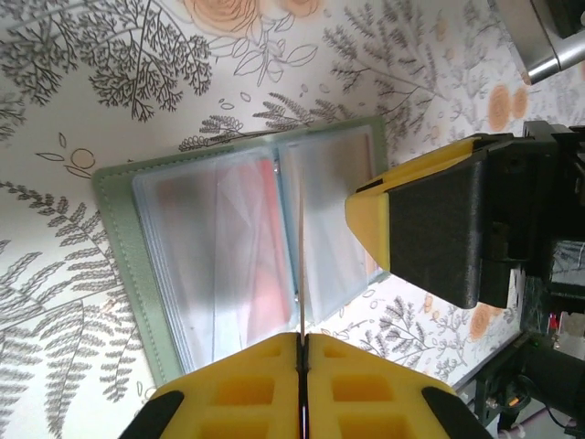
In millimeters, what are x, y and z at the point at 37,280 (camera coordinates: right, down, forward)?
(-92, 21, 125)

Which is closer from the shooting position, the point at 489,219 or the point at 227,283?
the point at 489,219

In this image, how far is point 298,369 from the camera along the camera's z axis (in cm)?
7.0

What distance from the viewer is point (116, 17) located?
126 mm

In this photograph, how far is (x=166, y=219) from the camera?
0.15m

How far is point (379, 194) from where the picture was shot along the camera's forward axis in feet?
0.47

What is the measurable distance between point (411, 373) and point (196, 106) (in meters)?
0.13

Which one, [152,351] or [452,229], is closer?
[452,229]

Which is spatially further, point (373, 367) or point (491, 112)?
point (491, 112)

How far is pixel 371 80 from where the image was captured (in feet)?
0.68

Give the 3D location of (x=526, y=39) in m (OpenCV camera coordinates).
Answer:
(0.080, -0.062, 0.122)

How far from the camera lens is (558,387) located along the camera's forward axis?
0.38 meters

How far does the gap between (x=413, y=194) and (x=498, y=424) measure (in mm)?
466

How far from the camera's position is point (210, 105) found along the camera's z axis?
15.2 centimetres

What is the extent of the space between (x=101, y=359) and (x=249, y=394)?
0.10 m

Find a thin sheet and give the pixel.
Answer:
[301, 257]

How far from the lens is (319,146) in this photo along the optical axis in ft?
0.61

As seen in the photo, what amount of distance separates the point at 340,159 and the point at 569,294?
11.9cm
